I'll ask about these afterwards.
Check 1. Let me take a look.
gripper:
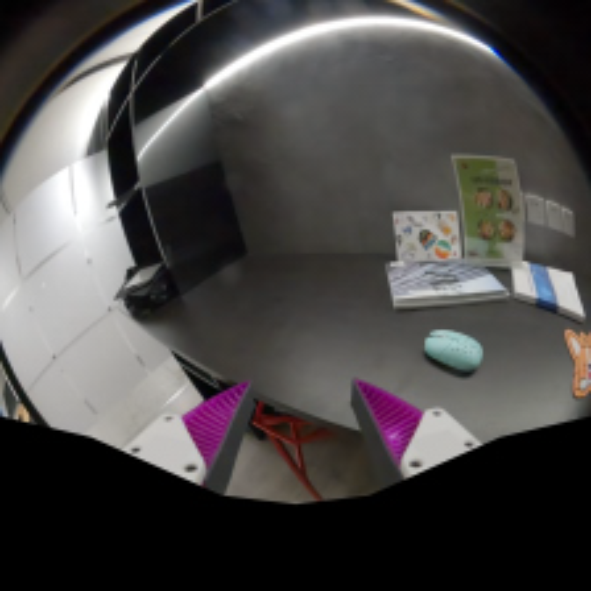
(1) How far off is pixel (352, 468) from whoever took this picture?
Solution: approximately 91.6 centimetres
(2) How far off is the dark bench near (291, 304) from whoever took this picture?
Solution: approximately 56.6 centimetres
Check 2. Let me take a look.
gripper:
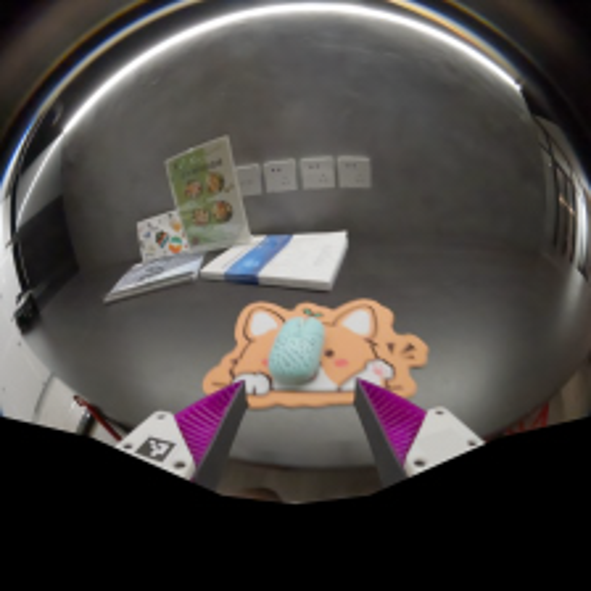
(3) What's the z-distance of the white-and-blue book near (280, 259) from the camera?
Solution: approximately 49.0 centimetres
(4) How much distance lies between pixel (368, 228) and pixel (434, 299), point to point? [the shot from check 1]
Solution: approximately 38.0 centimetres
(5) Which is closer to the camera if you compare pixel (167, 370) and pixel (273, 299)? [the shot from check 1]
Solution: pixel (273, 299)
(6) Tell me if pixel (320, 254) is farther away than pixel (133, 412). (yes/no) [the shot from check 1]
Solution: no
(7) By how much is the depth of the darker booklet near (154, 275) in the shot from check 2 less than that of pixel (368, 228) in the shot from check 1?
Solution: 17.5 centimetres
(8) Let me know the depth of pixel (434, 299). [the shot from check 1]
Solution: approximately 42.1 centimetres
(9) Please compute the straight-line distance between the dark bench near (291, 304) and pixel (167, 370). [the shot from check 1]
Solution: approximately 217.6 centimetres
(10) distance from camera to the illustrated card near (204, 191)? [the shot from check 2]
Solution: approximately 55.2 centimetres
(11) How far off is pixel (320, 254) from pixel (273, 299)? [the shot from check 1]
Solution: approximately 33.0 centimetres
